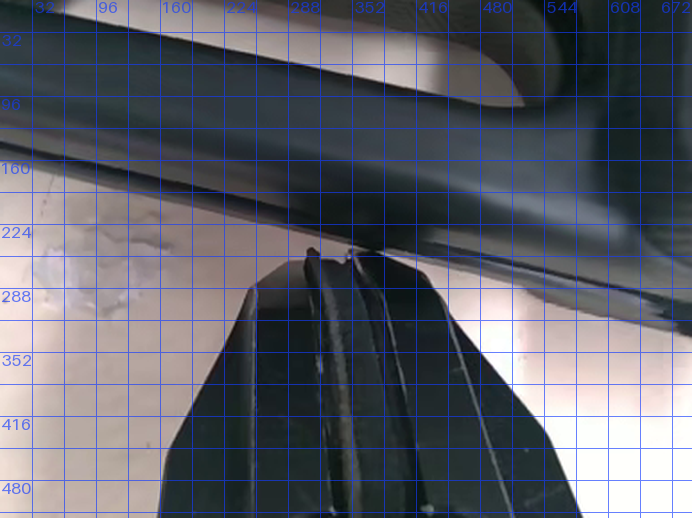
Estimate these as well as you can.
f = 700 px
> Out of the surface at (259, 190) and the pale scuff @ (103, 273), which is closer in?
The surface at (259, 190).
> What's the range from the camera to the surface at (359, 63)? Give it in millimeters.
Roughly 112 mm.
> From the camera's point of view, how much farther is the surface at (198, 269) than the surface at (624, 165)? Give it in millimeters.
Roughly 49 mm.
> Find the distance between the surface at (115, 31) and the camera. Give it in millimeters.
Roughly 69 mm.
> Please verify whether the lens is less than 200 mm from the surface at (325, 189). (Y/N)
Y.
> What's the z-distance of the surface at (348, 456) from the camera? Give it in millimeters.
Roughly 62 mm.
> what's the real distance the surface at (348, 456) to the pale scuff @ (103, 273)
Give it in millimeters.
Roughly 70 mm.
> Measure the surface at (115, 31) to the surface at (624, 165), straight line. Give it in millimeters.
Roughly 52 mm.
